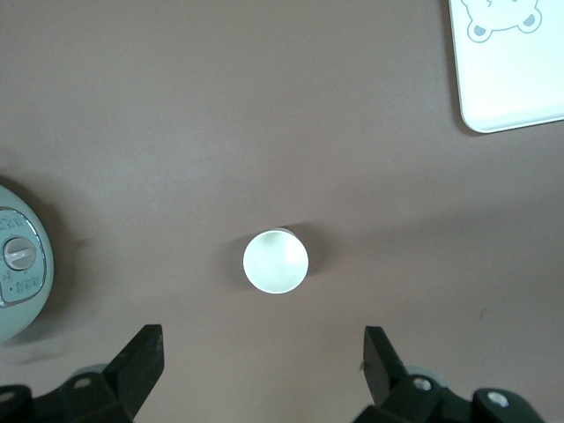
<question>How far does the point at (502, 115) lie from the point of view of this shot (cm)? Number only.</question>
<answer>45.0</answer>
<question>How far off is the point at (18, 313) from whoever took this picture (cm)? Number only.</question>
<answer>43.3</answer>
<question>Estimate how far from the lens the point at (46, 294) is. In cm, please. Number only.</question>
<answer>47.1</answer>
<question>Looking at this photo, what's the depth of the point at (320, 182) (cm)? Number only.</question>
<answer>47.4</answer>
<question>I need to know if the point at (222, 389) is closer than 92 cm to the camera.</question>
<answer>Yes</answer>
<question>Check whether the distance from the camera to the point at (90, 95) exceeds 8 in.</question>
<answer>Yes</answer>
